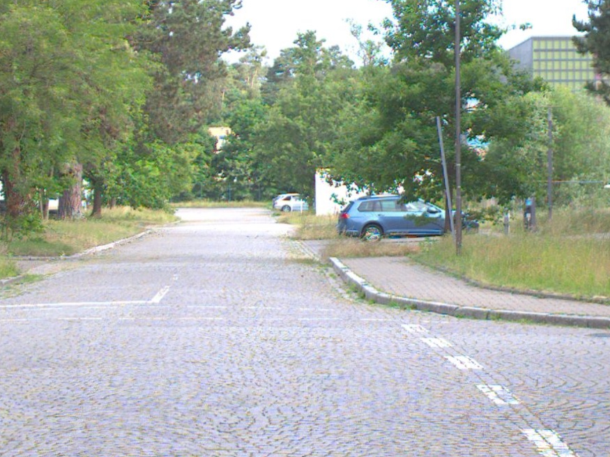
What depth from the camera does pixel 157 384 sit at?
18.0m

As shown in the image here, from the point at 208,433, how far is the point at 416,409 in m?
2.18

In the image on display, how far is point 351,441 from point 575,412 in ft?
8.02

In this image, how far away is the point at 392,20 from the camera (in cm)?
5648

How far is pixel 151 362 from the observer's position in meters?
20.4

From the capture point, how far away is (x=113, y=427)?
14.9 metres

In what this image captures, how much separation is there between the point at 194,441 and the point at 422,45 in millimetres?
42453

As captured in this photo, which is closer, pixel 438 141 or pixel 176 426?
pixel 176 426

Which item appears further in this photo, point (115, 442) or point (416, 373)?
point (416, 373)

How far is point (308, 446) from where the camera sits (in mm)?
14001

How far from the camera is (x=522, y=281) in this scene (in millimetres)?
34516

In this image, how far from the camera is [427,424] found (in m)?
15.2

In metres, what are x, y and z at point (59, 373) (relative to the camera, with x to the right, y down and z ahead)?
(-1.94, 1.14, 18.90)

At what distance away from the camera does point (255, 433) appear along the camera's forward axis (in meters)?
14.5

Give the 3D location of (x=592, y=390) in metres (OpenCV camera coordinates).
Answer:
(2.14, 1.20, 17.73)

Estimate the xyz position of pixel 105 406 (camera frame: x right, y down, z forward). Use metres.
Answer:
(-1.38, 1.22, 16.45)

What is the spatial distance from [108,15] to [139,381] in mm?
39188

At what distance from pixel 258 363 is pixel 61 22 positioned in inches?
1446

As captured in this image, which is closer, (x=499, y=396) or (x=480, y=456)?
(x=480, y=456)

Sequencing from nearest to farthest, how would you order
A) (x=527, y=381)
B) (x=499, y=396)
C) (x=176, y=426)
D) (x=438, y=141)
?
(x=176, y=426), (x=499, y=396), (x=527, y=381), (x=438, y=141)

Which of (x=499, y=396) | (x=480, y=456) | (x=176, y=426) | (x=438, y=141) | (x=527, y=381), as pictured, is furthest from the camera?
(x=438, y=141)

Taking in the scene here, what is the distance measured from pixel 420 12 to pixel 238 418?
132 ft

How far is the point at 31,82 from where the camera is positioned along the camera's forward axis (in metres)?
56.4
